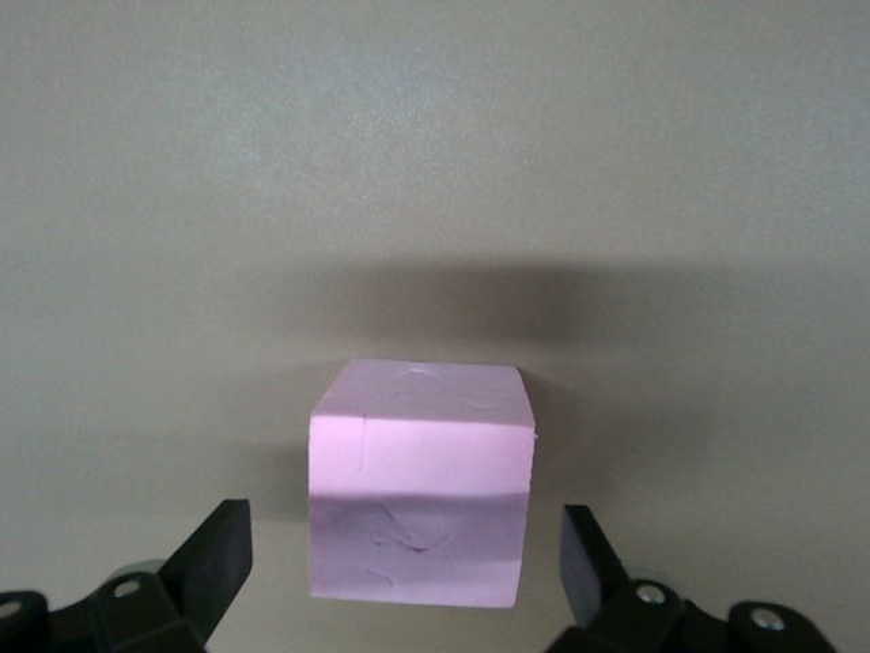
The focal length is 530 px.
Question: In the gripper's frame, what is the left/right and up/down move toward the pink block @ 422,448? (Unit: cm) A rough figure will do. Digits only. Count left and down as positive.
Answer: [-1, -3]

